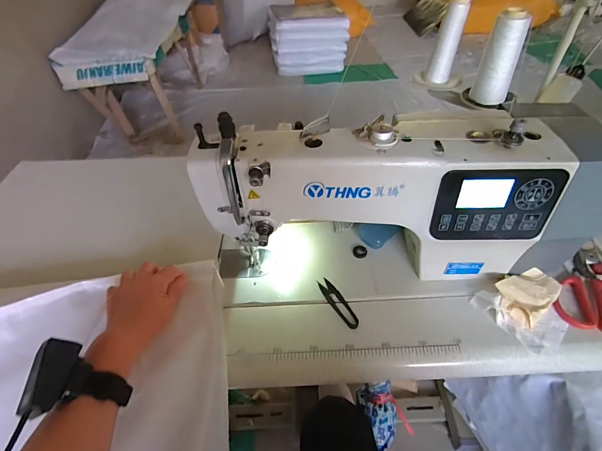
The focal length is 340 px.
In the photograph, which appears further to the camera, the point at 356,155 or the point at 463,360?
the point at 463,360

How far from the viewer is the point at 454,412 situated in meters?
0.980

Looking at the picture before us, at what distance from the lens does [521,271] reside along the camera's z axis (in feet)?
1.670

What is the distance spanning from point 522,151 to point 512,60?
0.407 m

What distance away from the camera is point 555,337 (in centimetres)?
45.2

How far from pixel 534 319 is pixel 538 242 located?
112mm

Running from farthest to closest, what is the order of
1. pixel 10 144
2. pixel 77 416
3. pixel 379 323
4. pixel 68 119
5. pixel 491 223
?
pixel 68 119, pixel 10 144, pixel 379 323, pixel 491 223, pixel 77 416

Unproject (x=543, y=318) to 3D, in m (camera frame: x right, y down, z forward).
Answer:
(0.359, 0.138, 0.471)

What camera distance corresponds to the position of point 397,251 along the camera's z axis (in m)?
0.580

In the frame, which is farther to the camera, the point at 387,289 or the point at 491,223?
the point at 387,289

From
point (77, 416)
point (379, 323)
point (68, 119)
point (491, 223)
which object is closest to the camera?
point (77, 416)

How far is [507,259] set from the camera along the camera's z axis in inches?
19.57

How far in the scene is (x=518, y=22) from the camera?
636 millimetres

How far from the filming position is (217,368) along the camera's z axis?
0.456 m

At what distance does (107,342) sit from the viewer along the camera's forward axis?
410 mm

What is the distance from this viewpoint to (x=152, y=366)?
46.7cm

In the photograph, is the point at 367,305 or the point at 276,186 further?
the point at 367,305

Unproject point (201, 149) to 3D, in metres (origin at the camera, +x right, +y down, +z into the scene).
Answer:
(-0.119, -0.091, 0.424)

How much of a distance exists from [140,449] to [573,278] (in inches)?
26.41

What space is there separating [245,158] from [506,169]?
30.2cm

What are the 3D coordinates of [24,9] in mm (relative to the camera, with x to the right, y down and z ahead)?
(-1334, -1046, 1789)

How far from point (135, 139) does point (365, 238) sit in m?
2.118

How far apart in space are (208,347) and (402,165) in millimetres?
360
